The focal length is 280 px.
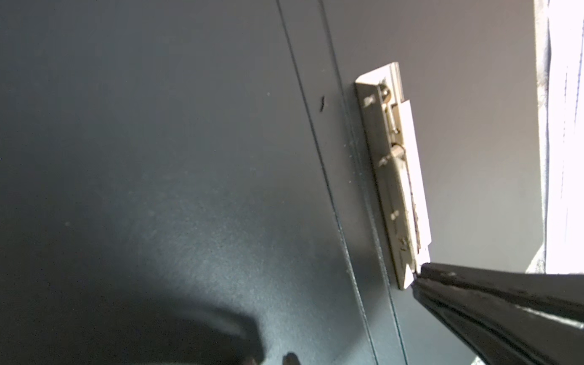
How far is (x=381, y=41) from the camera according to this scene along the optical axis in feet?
0.430

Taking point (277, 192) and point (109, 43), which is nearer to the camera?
point (109, 43)

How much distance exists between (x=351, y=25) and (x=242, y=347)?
120mm

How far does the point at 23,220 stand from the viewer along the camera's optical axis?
56 millimetres

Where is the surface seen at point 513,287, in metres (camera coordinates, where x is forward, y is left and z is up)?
(0.106, -0.080, -0.036)

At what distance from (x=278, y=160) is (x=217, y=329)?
55 millimetres

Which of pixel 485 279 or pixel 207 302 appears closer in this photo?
pixel 207 302

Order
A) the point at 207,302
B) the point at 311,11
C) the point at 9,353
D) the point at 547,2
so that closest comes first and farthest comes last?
the point at 9,353 → the point at 207,302 → the point at 311,11 → the point at 547,2

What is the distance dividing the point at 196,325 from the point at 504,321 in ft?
0.339

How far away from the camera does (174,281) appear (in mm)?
76

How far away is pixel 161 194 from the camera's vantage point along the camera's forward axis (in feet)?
0.242

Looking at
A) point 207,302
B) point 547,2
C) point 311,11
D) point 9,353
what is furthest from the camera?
point 547,2

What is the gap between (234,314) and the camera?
0.087m

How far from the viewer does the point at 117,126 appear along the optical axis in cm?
6.7

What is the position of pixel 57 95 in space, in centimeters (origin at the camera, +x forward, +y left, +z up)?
(6.0, 5.2, 1.8)

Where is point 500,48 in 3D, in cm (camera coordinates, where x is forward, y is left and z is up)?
(21.1, -13.9, 8.3)

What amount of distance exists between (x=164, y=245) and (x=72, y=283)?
0.022 meters

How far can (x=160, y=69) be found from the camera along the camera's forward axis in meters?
0.074

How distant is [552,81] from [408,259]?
10.56 inches

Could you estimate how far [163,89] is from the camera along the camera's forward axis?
0.074 m

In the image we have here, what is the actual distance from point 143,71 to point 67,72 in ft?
0.053

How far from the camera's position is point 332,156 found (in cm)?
11.4
